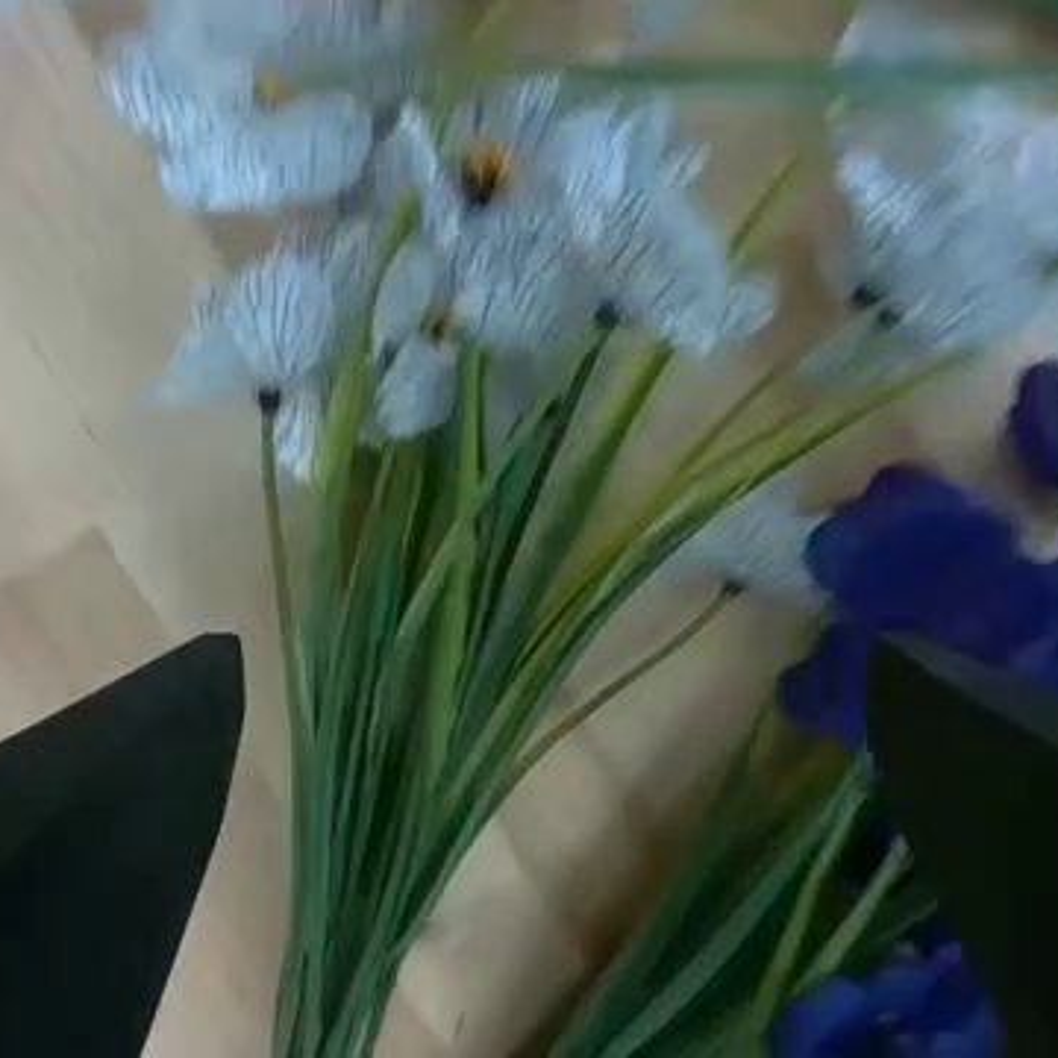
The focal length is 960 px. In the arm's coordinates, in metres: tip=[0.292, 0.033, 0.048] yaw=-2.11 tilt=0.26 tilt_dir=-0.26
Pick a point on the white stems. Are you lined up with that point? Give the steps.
White stems: at (433, 559)
Going straight down, the gripper lands at: (571, 606)
Offset right in the image ≈ -0.021 m
Offset up in the image ≈ 0.008 m
Image right, in the arm's axes = (cos(yaw), sin(yaw)) = (cos(-2.11), sin(-2.11)) = (-0.513, -0.858)
Image up, in the arm's axes = (-sin(yaw), cos(yaw)) = (0.858, -0.513)
Move = offset right × image right + offset up × image up = -0.021 × (-0.513, -0.858) + 0.008 × (0.858, -0.513) = (0.018, 0.014) m
Target = tip + move = (0.292, 0.033) + (0.018, 0.014) = (0.310, 0.047) m
Distance to move = √(0.018² + 0.014²) = 0.023 m
Lined up (within 0.02 m)? 0.023 ≥ 0.02, so no
